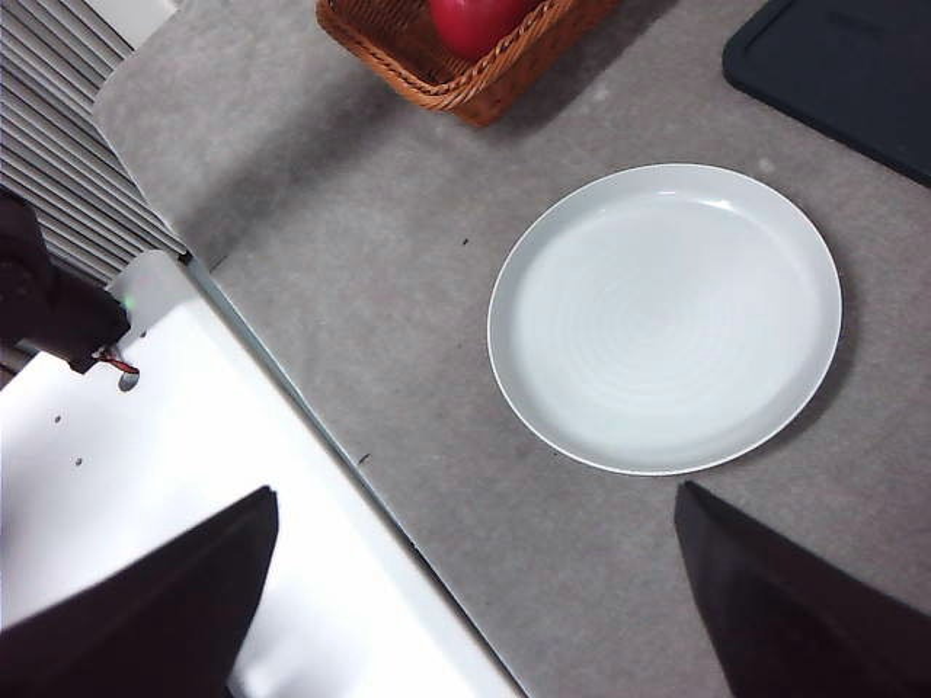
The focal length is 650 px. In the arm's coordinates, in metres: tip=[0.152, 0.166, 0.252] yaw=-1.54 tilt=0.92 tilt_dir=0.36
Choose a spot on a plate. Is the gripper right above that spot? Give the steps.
Plate: at (664, 313)
Going straight down, the gripper lands at: (662, 622)
Gap right in the image ≈ 0.022 m
Gap up in the image ≈ 0.158 m
Image right, in the arm's axes = (cos(yaw), sin(yaw)) = (cos(-1.54), sin(-1.54)) = (0.031, -1.000)
Image up, in the arm's axes = (-sin(yaw), cos(yaw)) = (1.000, 0.031)
Move = gap right × image right + gap up × image up = 0.022 × (0.031, -1.000) + 0.158 × (1.000, 0.031) = (0.159, -0.017) m
Goal = tip + move = (0.152, 0.166) + (0.159, -0.017) = (0.311, 0.149) m
Distance to move = √(0.159² + (-0.017)²) = 0.160 m
Lined up (within 0.02 m)? 0.160 ≥ 0.02, so no
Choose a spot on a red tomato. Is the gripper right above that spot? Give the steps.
Red tomato: at (470, 25)
Going straight down, the gripper lands at: (662, 622)
Gap right in the image ≈ -0.073 m
Gap up in the image ≈ 0.366 m
Image right, in the arm's axes = (cos(yaw), sin(yaw)) = (cos(-1.54), sin(-1.54)) = (0.031, -1.000)
Image up, in the arm's axes = (-sin(yaw), cos(yaw)) = (1.000, 0.031)
Move = gap right × image right + gap up × image up = -0.073 × (0.031, -1.000) + 0.366 × (1.000, 0.031) = (0.364, 0.084) m
Goal = tip + move = (0.152, 0.166) + (0.364, 0.084) = (0.516, 0.250) m
Distance to move = √(0.364² + 0.084²) = 0.374 m
Lined up (within 0.02 m)? 0.374 ≥ 0.02, so no
